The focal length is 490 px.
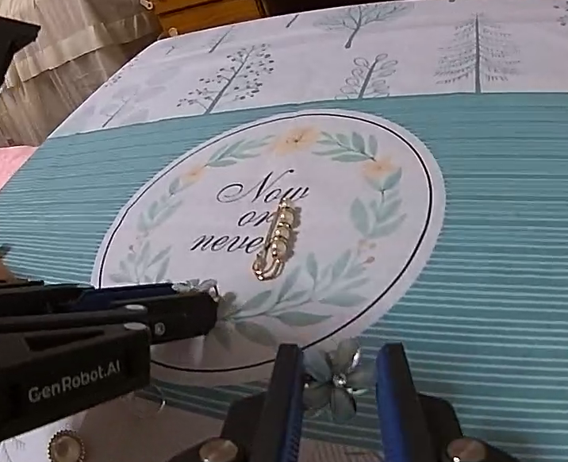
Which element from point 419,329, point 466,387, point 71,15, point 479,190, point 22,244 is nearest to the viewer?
point 466,387

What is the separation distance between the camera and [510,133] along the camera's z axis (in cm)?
24.7

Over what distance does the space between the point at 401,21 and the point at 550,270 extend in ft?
1.012

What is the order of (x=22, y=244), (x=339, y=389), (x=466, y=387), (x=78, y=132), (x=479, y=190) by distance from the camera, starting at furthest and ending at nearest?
(x=78, y=132)
(x=22, y=244)
(x=479, y=190)
(x=466, y=387)
(x=339, y=389)

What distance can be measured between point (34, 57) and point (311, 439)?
1600 millimetres

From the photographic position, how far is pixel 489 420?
144 millimetres

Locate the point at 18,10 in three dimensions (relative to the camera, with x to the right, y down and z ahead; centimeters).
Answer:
(-87.4, -69.7, 128.1)

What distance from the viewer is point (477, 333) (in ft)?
0.560

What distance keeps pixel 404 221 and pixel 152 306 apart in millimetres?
122

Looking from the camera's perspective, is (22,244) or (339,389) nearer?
(339,389)

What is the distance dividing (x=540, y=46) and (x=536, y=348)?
25.7cm

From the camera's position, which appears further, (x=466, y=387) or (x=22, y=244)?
(x=22, y=244)

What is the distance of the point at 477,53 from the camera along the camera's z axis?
12.78 inches

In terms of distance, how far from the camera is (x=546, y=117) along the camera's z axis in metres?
0.248

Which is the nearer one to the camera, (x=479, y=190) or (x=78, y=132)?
(x=479, y=190)

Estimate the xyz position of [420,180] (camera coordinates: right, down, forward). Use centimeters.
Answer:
(7.0, -2.6, 24.3)

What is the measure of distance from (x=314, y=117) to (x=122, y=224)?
145mm

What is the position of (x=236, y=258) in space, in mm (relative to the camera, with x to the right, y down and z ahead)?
(-24, 14, 244)

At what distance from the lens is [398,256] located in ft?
0.693

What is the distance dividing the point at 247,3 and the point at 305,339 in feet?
3.573

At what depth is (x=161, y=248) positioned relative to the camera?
10.67 inches

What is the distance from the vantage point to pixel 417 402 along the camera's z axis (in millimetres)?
93

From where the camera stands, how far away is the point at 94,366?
11.9 centimetres
